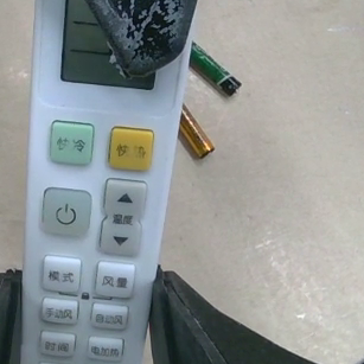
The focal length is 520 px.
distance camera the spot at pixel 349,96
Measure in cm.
roughly 34.2 centimetres
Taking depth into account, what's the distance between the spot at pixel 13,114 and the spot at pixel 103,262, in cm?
roughly 18.8 centimetres
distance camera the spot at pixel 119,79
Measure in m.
roughly 0.119 metres
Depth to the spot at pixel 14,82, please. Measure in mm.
roughly 295 millimetres
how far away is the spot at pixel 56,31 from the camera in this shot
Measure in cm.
roughly 11.4 centimetres
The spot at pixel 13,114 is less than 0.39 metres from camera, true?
yes
